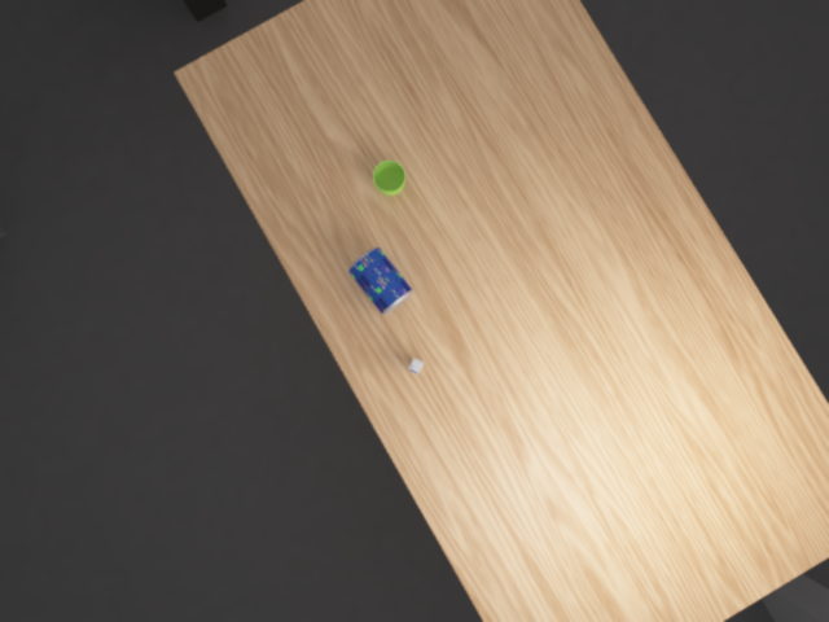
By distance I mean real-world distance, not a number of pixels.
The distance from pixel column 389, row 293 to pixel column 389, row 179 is 24.1 centimetres.
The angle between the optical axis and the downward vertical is 4 deg.
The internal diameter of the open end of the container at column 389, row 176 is 5.9 centimetres.
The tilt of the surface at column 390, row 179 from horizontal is 0 deg.
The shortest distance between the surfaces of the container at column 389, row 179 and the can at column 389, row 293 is 10.8 centimetres.
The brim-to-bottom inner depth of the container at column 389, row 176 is 3.3 centimetres.
